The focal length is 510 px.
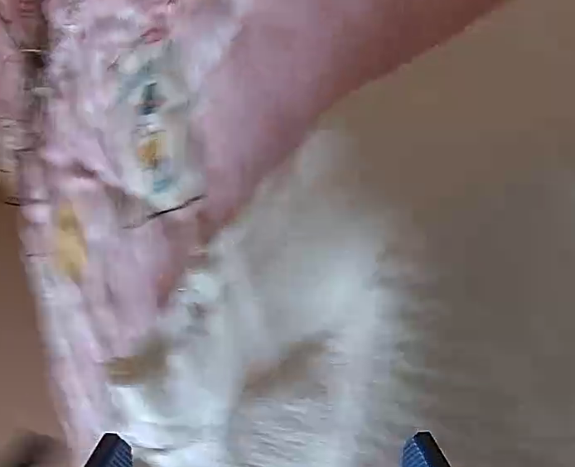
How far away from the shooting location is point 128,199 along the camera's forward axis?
54.5cm

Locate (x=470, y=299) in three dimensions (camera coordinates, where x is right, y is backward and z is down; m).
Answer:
(0.077, -0.204, 0.026)

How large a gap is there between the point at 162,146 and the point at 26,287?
1.394m

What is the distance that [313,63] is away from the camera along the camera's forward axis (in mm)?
288

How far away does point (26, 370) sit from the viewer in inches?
58.03

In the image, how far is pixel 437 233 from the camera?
0.215 m

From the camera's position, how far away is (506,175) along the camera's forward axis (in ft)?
0.614

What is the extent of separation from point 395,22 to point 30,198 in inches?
39.12

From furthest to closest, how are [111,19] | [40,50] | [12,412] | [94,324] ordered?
1. [12,412]
2. [40,50]
3. [94,324]
4. [111,19]

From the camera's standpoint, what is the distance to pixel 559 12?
16.5 centimetres

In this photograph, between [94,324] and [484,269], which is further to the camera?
[94,324]

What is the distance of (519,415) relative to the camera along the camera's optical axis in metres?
0.184

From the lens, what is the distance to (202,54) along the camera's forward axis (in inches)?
15.58

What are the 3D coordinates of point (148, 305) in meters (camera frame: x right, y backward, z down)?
(-0.144, -0.516, 0.072)

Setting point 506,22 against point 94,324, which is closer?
point 506,22

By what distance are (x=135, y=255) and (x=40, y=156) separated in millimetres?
519

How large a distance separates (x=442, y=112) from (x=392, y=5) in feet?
0.233

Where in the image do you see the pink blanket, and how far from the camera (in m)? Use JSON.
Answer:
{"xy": [184, 7], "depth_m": 0.417}
